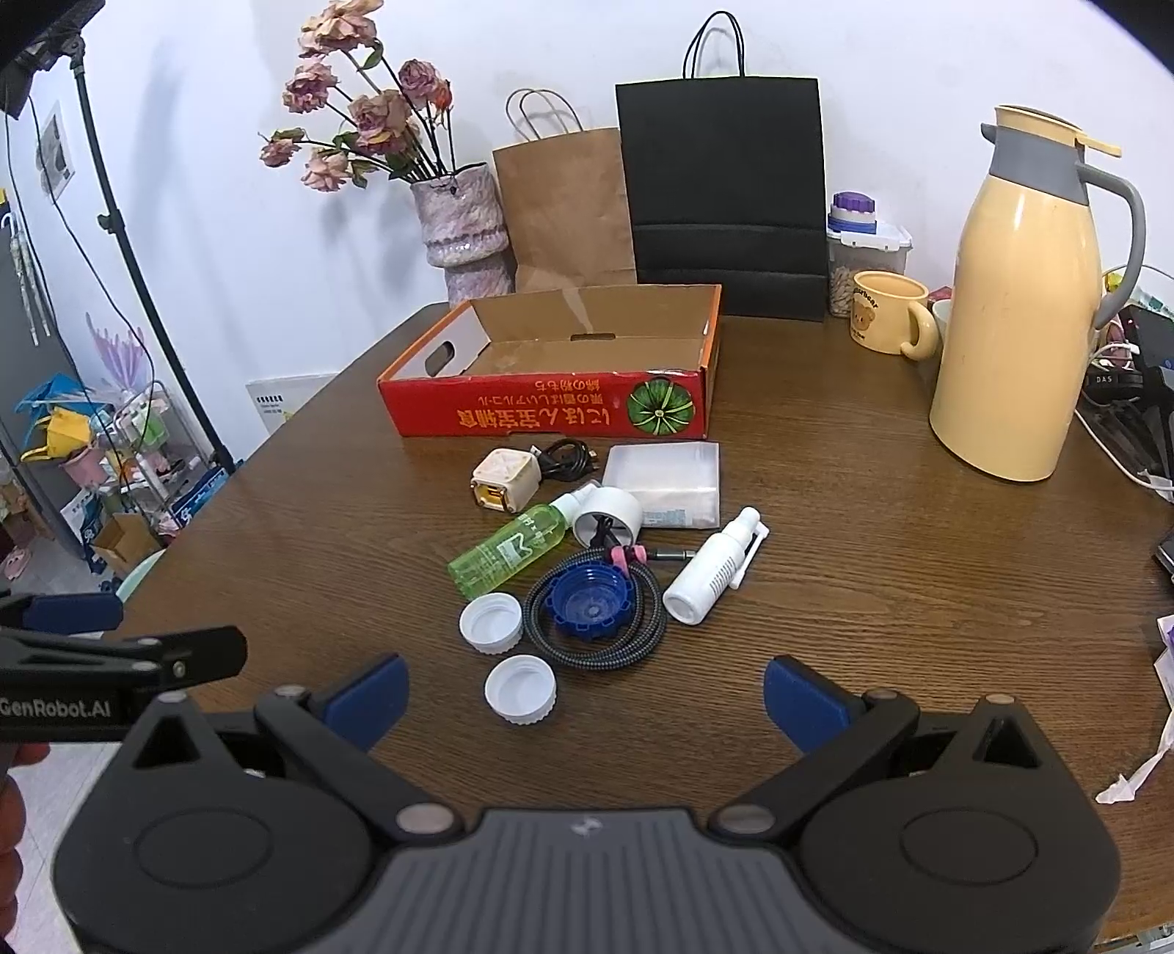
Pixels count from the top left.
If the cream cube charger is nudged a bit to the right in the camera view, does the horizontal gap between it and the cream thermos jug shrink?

yes

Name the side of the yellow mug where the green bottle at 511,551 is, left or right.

left

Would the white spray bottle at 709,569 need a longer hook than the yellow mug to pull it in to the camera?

no

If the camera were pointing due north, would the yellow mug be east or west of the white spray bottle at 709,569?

east

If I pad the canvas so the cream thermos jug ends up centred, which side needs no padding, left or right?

left

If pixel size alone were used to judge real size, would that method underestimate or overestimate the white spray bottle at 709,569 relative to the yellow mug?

overestimate

